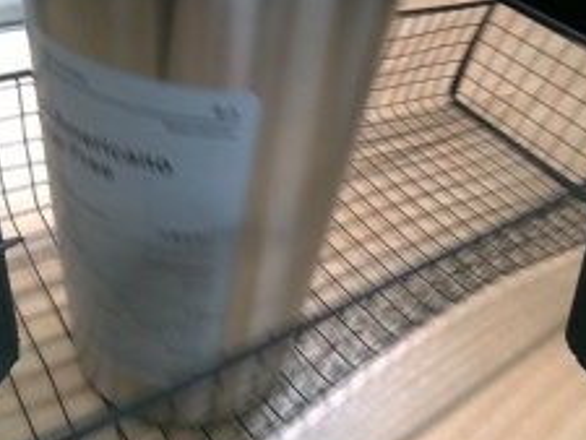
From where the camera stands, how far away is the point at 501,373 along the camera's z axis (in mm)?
245

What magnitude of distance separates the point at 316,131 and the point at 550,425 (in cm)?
17.6

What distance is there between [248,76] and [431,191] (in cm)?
23.9

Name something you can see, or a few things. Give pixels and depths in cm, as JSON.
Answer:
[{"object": "tumbler", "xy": [207, 152], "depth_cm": 11.7}]

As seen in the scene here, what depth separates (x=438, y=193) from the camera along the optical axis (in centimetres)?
33.0

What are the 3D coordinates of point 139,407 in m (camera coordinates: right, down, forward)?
(-0.032, 0.039, 0.115)

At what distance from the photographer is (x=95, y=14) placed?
0.327 feet

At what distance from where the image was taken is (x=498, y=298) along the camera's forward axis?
279mm

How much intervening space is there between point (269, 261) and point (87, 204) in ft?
0.158

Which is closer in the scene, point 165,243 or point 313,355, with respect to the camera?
point 165,243

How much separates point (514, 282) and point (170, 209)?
8.50 inches

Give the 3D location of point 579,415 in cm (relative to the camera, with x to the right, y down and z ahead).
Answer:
(11.8, 8.1, 23.7)

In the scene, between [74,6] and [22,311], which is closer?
[74,6]

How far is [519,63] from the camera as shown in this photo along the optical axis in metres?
0.480

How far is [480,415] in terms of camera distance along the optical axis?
228 mm

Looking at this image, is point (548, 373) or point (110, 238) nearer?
point (110, 238)

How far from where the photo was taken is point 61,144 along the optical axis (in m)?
0.127

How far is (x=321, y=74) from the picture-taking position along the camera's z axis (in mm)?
115
